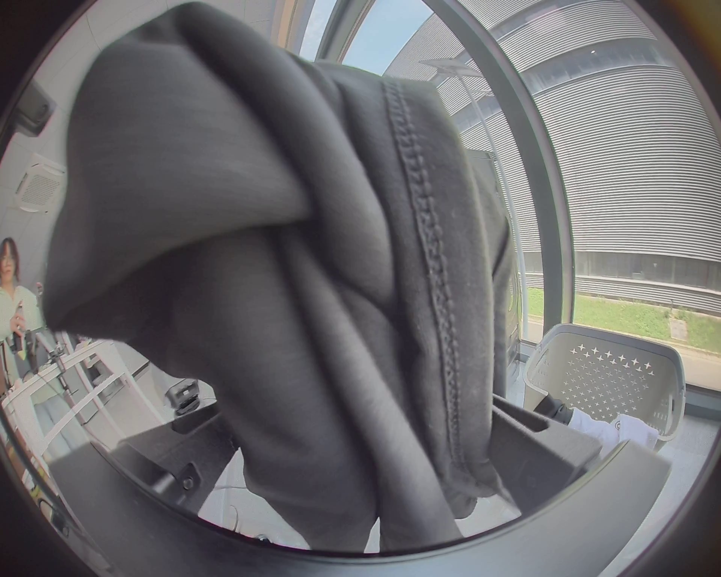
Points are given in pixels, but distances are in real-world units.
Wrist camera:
The straight-line distance between the spot at (x=516, y=328) and the spot at (x=521, y=346) is 13 cm.
The spot at (x=521, y=346) appears at a camera distance of 61 cm.
Measured from the camera, the spot at (x=516, y=328) is 56 cm away.
